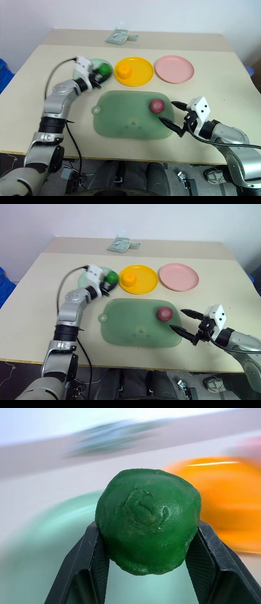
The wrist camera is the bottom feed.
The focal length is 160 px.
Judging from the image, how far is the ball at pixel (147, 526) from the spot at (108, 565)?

About 36mm apart.

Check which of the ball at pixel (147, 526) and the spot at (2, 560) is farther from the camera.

The spot at (2, 560) is deeper.

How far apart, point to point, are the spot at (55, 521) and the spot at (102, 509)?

161mm

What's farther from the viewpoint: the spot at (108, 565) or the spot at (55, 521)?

The spot at (55, 521) sits farther back.

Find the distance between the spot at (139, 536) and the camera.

It's 66mm away.

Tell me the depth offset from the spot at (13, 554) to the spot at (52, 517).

40mm behind.

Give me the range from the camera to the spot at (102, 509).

Looks like 76mm.

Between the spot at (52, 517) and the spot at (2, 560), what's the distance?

Straight line: 70mm.

